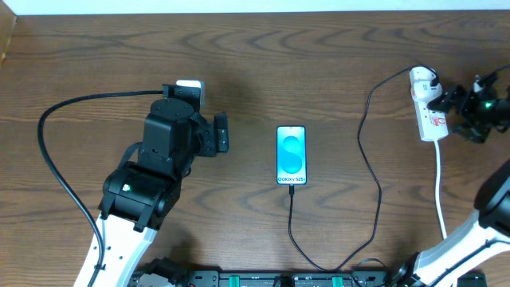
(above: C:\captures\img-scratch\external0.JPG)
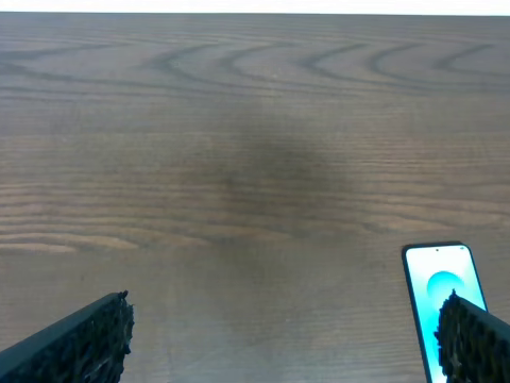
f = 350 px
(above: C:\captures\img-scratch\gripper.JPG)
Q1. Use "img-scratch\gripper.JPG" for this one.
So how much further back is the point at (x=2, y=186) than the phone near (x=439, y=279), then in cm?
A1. 6.0

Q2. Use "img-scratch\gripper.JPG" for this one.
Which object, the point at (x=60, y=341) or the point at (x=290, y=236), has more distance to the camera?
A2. point at (x=290, y=236)

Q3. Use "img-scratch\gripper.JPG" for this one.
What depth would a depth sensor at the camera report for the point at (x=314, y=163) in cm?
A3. 40.9

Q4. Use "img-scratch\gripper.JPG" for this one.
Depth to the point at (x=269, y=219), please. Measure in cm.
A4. 37.9

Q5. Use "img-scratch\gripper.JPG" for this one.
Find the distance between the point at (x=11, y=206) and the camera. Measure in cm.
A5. 39.0

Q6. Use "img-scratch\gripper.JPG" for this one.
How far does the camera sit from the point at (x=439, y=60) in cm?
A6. 47.9

